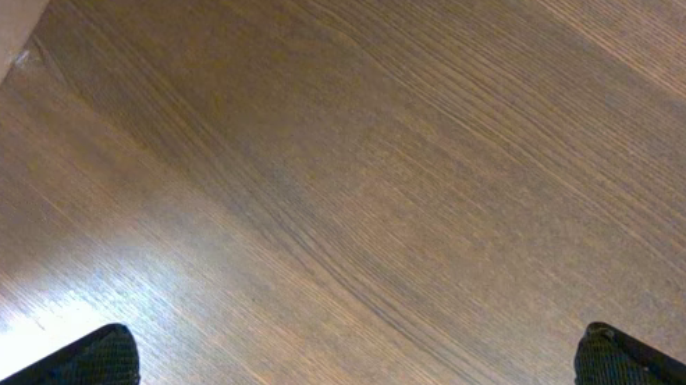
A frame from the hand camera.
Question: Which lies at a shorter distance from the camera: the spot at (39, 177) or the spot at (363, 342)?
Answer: spot at (363, 342)

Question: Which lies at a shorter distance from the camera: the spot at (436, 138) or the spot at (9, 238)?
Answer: spot at (436, 138)

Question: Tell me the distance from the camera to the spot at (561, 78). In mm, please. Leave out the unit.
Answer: 334

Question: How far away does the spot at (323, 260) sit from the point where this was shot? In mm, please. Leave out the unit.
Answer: 377

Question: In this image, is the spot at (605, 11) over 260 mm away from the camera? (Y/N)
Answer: Y

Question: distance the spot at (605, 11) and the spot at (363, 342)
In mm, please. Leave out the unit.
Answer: 319

